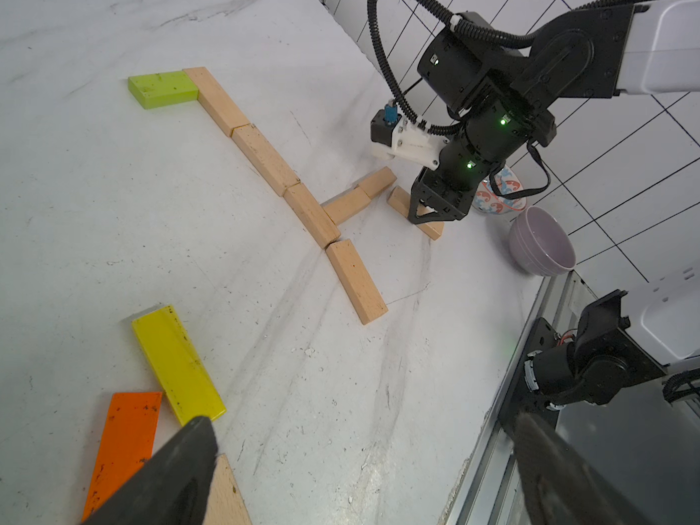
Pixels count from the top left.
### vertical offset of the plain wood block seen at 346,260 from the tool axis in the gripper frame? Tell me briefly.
Move the gripper 100 mm down.

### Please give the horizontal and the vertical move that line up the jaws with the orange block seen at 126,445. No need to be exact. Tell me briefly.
I'd say 146 mm to the left and 116 mm down.

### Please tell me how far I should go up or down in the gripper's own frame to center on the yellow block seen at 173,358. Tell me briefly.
Move 95 mm down.

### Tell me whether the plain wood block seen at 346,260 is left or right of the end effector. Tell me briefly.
Left, as far as I can tell.

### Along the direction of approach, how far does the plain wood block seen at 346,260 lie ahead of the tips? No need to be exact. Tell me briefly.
The plain wood block seen at 346,260: 263 mm.

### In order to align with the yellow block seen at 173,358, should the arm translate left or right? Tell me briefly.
Left.

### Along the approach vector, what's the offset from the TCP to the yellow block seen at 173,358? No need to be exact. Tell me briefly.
121 mm more.

